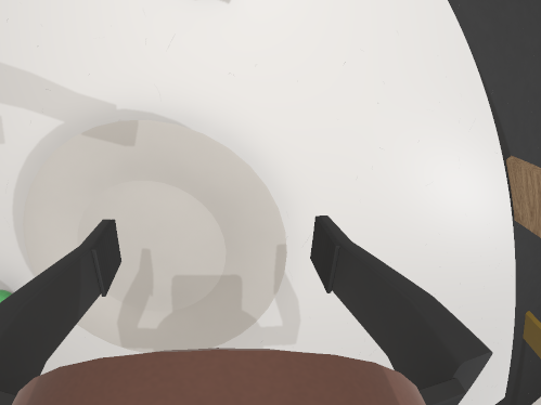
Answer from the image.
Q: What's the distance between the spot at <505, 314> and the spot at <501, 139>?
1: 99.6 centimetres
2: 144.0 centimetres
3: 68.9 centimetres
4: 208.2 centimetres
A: 1
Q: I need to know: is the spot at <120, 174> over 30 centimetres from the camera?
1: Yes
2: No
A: 2
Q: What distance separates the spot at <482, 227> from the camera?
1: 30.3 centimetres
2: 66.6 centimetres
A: 1
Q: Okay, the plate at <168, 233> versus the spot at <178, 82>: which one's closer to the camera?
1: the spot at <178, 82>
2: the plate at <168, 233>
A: 1
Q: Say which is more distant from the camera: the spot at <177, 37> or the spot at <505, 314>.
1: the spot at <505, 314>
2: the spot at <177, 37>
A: 1
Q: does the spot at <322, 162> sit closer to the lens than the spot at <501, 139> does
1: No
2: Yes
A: 2
